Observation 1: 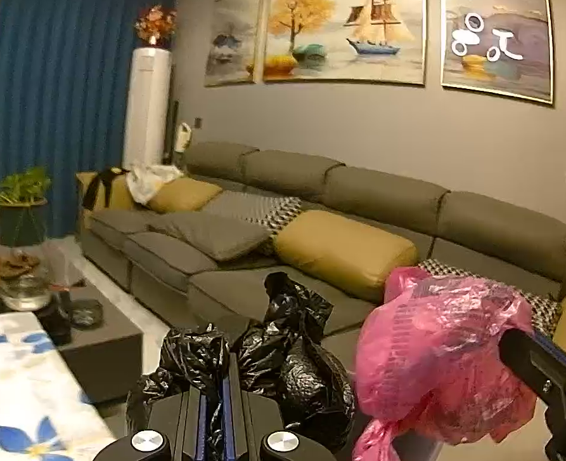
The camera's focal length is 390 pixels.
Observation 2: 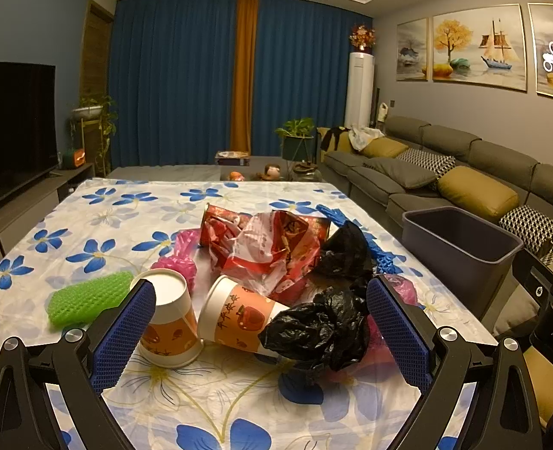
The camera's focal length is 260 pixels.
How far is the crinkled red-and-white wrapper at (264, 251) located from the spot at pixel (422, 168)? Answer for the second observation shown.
Close to 1.98 m.
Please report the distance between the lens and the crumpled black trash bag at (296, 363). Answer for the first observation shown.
0.12 m or so.
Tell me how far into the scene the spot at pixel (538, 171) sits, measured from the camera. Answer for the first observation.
It's about 1.49 m away.
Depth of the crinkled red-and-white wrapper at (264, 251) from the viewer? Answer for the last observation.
I'd estimate 0.33 m.
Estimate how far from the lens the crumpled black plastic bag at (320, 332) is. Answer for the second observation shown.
Approximately 0.20 m.
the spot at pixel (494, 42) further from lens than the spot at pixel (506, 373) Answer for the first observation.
yes
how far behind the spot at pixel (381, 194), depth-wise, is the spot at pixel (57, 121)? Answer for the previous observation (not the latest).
That's about 0.92 m.
